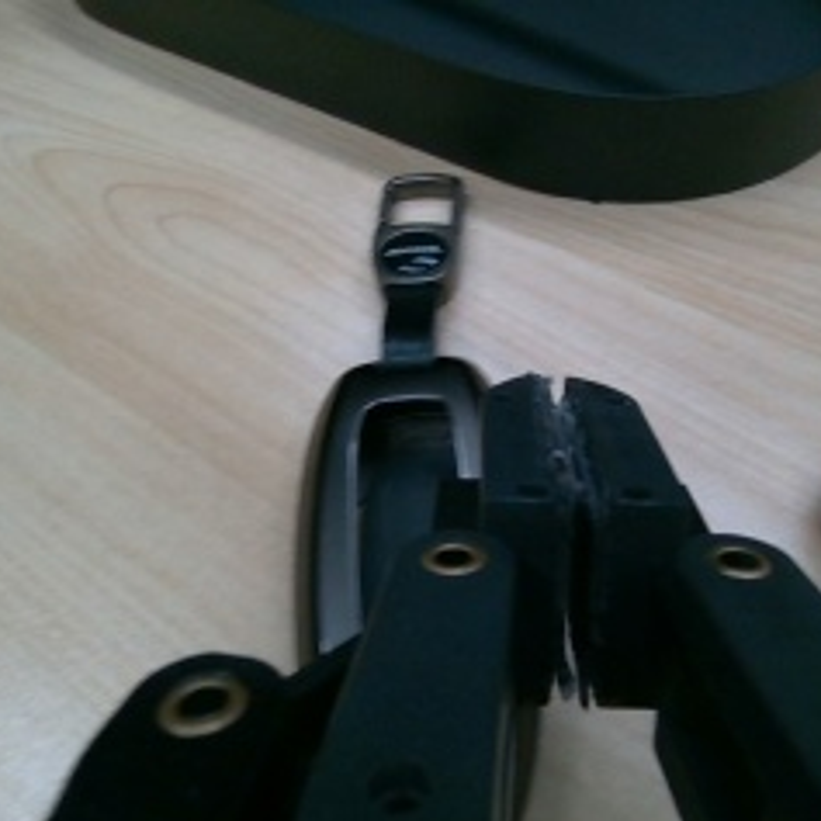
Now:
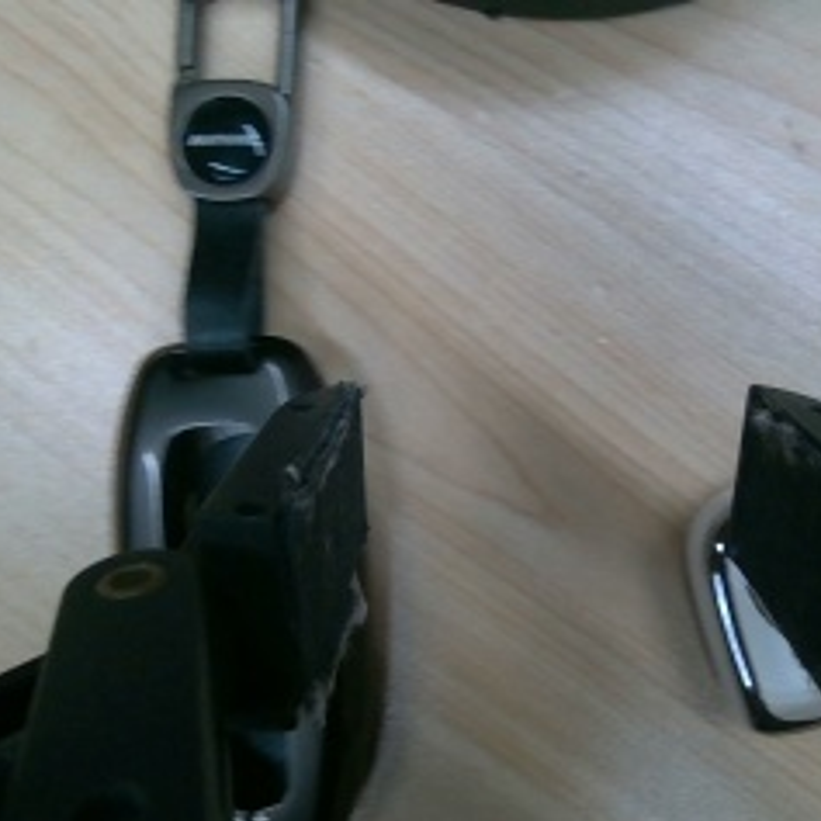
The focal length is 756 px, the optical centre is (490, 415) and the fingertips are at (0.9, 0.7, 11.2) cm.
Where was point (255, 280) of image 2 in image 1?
[432, 336]
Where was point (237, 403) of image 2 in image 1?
[420, 389]
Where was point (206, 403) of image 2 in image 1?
[395, 390]
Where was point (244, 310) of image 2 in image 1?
[426, 346]
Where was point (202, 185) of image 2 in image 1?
[395, 276]
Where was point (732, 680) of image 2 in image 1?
out of view
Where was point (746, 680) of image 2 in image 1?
out of view
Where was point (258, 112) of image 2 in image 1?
[437, 239]
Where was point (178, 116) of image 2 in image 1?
[380, 240]
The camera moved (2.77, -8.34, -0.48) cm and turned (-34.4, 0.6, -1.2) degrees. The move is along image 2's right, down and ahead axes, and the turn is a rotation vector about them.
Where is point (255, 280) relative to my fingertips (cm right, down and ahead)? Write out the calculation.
In image 1: (432, 336)
Lens distortion: small
Without the rotation = (432, 336) rotated by (34.4, -0.6, 1.2) degrees = (413, -230)
Disparity in y = -230 - 280 = -510 px
Pixels from centre = -230 - 415 = -645 px
Depth = (focal length × move down - pixels from centre × move ahead) / disparity = (756 × (-8.34) - (-645) × (-0.48)) / (-510) = (-6305.04 - 309.6) / (-510) = -6614.64 / (-510) = 13.0 cm
Right of the camera = (x - centre x) × depth / focal length = (255 - 490) × 13.0 / 756 = -4.0 cm
Down from the camera = (y - centre y) × depth / focal length = (280 - 415) × 13.0 / 756 = -2.3 cm
From the fingertips = (right, down, depth) - fingertips = (-4.0, -2.3, 13.0) - (0.9, 0.7, 11.2) = (-4.9, -3.0, 1.8) cm
Between the fingers? no
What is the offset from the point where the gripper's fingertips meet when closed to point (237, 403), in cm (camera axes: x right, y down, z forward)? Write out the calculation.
In image 1: (420, 389)
Lens distortion: small
Without the rotation = (420, 389) rotated by (34.4, -0.6, 1.2) degrees = (400, -144)
Disparity in y = -144 - 403 = -547 px
Pixels from centre = -144 - 415 = -559 px
Depth = (focal length × move down - pixels from centre × move ahead) / disparity = (756 × (-8.34) - (-559) × (-0.48)) / (-547) = (-6305.04 - 268.32) / (-547) = -6573.36 / (-547) = 12.0 cm
Right of the camera = (x - centre x) × depth / focal length = (237 - 490) × 12.0 / 756 = -4.0 cm
Down from the camera = (y - centre y) × depth / focal length = (403 - 415) × 12.0 / 756 = -0.2 cm
From the fingertips = (right, down, depth) - fingertips = (-4.0, -0.2, 12.0) - (0.9, 0.7, 11.2) = (-4.9, -0.9, 0.8) cm
Between the fingers? maybe
